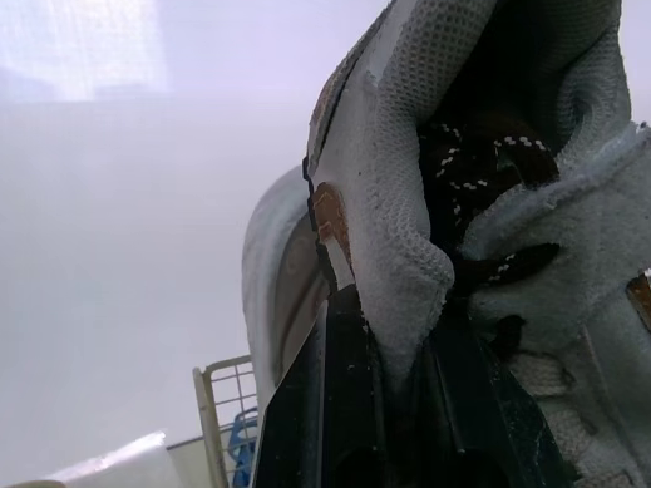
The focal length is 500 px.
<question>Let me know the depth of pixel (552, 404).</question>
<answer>3 in</answer>
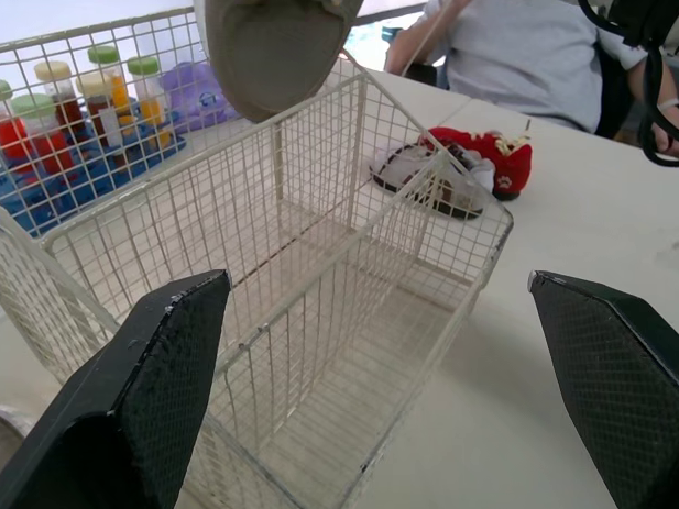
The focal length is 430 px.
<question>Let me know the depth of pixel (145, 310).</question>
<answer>3 in</answer>
